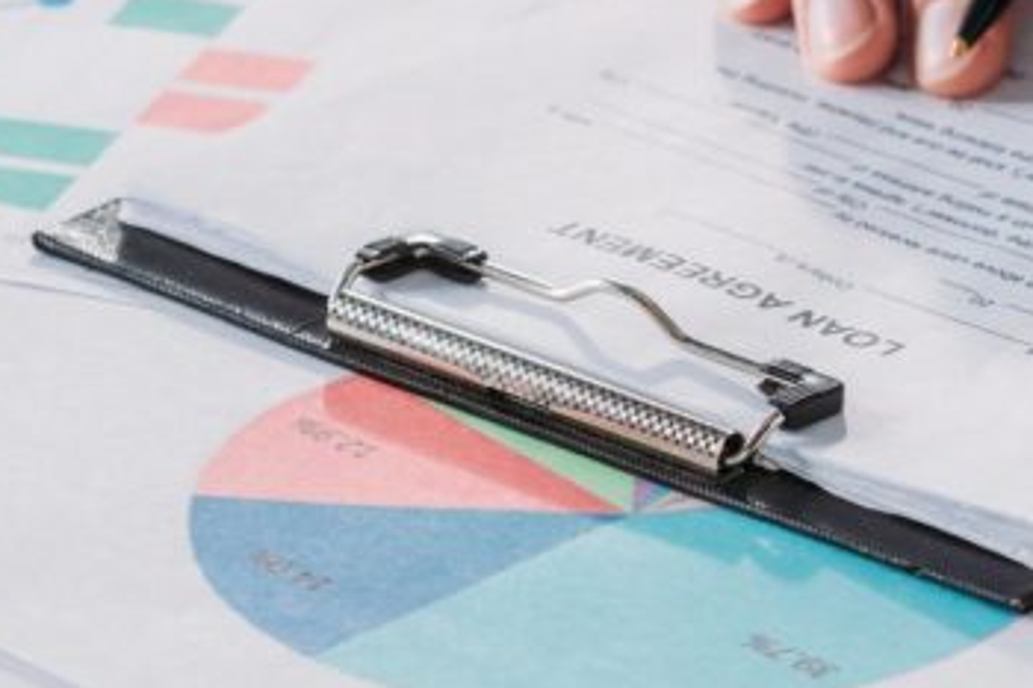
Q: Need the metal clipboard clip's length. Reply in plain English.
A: A ruler laid along the metal clipboard clip would read about 9.6 centimeters.
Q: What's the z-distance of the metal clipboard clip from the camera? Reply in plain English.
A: The distance between the lens and the metal clipboard clip is 87.8 centimeters.
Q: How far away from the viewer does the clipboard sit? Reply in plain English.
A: Along the camera's viewing axis, the clipboard is 87.2 centimeters out.
